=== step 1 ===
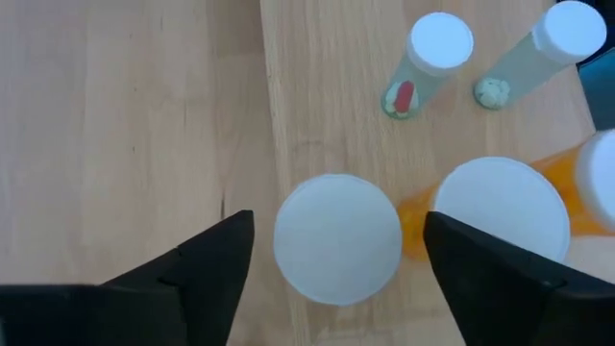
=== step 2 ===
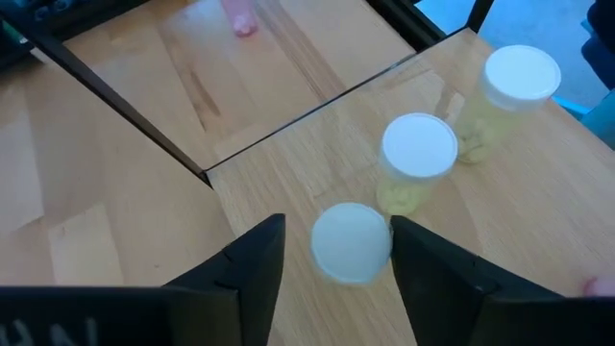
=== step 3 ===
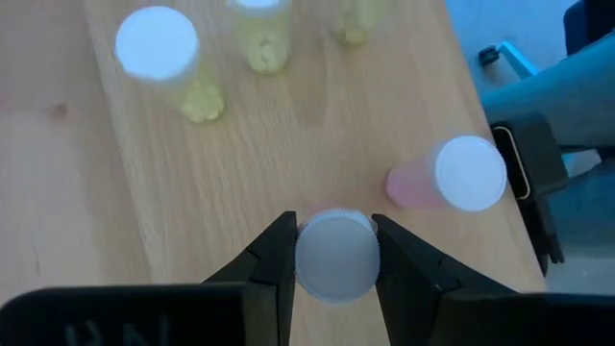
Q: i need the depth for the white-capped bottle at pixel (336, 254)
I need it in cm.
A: 9.1
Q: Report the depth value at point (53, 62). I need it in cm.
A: 20.5
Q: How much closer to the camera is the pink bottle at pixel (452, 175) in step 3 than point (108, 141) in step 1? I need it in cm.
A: 12.0
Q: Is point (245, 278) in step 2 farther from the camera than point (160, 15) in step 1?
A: No
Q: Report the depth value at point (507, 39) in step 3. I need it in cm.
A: 113.5
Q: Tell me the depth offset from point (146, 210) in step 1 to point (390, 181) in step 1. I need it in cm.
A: -3.7
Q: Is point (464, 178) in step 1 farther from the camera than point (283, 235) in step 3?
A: Yes
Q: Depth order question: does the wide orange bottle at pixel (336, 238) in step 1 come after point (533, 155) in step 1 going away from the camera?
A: No
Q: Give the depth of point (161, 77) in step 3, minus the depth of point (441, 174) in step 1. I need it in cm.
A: -7.9
